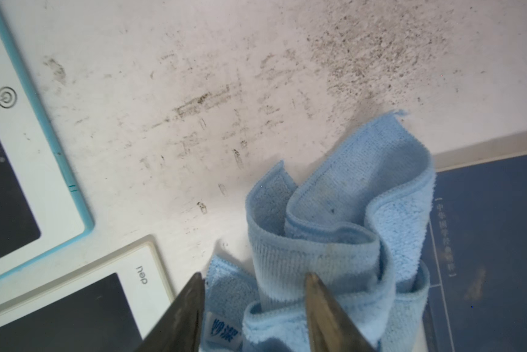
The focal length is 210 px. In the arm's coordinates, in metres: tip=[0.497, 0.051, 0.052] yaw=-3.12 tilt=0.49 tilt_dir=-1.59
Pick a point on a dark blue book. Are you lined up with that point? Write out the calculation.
Dark blue book: at (488, 239)
Going straight down, the gripper lands at: (249, 250)
Gap right in the picture ≈ 0.156 m
Gap up in the picture ≈ 0.011 m
Picture right, in the arm's axes = (cos(yaw), sin(yaw)) = (cos(-3.12), sin(-3.12)) = (-1.000, -0.022)
Picture up, in the arm's axes = (-sin(yaw), cos(yaw)) = (0.022, -1.000)
Move = gap right × picture right + gap up × picture up = 0.156 × (-1.000, -0.022) + 0.011 × (0.022, -1.000) = (-0.156, -0.014) m
Target = tip + move = (0.497, 0.051) + (-0.156, -0.014) = (0.341, 0.037) m
Length of the move = √((-0.156)² + (-0.014)²) = 0.157 m
Lined up (within 0.02 m)? 0.157 ≥ 0.02, so no
